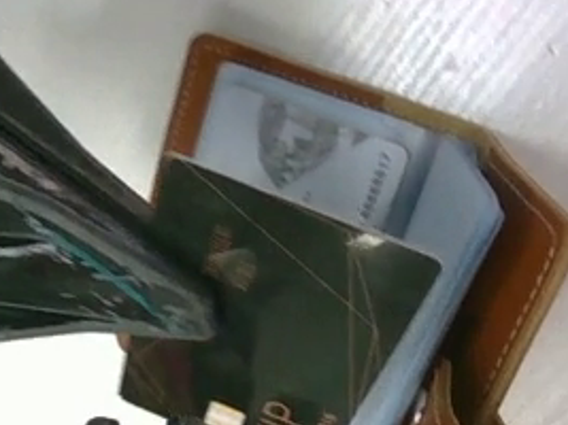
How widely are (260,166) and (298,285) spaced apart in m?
0.078

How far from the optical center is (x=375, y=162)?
24.3cm

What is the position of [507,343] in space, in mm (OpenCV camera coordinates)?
(45, 27, 192)

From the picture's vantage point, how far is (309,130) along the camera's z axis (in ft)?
0.819

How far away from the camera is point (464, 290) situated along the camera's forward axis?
0.656ft

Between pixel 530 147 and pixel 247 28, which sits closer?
pixel 530 147

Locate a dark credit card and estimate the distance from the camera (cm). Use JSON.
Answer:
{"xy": [286, 317], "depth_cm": 18.8}

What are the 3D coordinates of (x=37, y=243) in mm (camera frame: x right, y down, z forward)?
(-50, 6, 181)

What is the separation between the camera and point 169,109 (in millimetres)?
278

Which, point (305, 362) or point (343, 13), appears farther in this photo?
point (343, 13)

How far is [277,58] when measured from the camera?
0.259m

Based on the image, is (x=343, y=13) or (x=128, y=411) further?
(x=128, y=411)

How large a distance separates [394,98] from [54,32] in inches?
4.41

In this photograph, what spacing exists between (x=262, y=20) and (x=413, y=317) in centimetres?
11.2

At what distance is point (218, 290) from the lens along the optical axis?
18.8cm

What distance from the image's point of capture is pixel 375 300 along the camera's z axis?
182 mm

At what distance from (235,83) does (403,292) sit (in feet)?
0.325

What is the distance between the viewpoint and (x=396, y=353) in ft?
0.635
